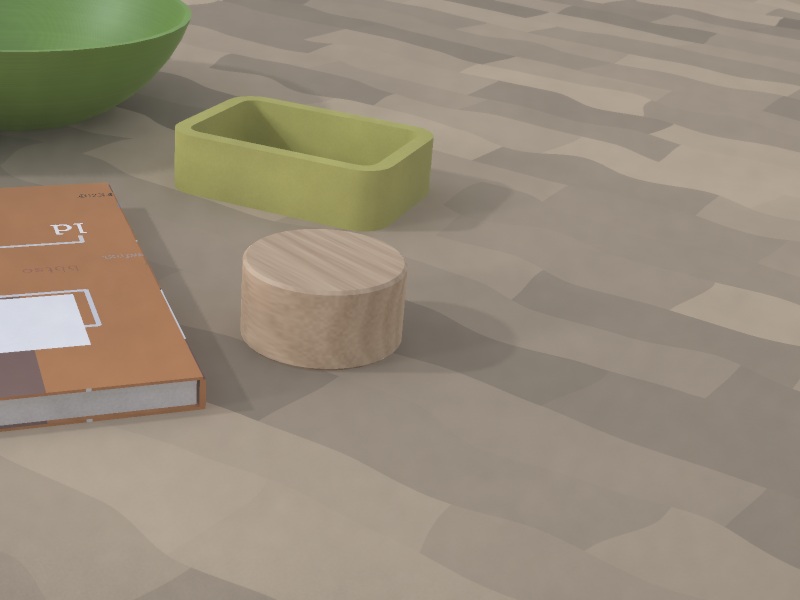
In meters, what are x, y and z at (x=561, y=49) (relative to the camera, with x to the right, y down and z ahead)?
(0.108, -0.167, 0.896)

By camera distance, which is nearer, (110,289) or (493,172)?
(110,289)

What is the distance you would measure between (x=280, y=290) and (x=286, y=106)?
0.213 meters

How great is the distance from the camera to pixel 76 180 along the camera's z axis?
599mm

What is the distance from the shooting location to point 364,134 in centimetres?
62.4

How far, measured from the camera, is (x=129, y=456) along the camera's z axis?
0.392 m

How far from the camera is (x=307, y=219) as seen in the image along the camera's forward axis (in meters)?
0.574

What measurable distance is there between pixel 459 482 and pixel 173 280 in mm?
166

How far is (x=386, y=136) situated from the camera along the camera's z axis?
620 millimetres

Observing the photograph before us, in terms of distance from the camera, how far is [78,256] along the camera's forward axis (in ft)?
1.617

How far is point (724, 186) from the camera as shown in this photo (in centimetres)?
65.9

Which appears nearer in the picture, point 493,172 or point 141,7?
point 493,172

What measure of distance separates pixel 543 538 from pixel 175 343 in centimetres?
14.0

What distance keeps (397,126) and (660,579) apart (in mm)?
311

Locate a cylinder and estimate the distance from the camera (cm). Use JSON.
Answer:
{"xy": [323, 298], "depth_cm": 43.8}

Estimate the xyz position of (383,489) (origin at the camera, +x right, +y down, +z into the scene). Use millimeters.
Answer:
(-5, 55, 386)

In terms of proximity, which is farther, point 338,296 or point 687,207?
point 687,207

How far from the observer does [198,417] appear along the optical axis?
416mm
